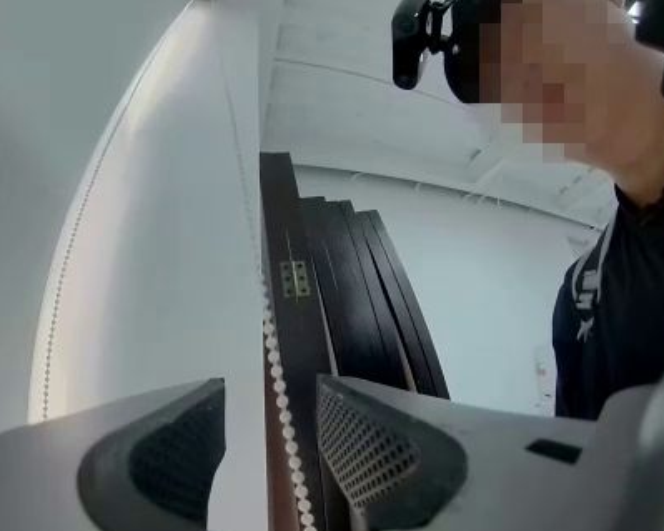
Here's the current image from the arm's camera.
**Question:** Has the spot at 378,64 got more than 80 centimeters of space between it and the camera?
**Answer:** yes

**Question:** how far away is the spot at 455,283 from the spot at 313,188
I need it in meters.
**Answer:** 1.238 meters

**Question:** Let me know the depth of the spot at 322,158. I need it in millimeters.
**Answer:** 1721 millimeters

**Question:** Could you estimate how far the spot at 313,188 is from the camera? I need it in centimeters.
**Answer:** 173.6 centimeters

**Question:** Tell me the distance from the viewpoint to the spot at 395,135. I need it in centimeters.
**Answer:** 170.0 centimeters

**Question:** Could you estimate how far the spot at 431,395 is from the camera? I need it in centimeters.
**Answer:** 46.4 centimeters

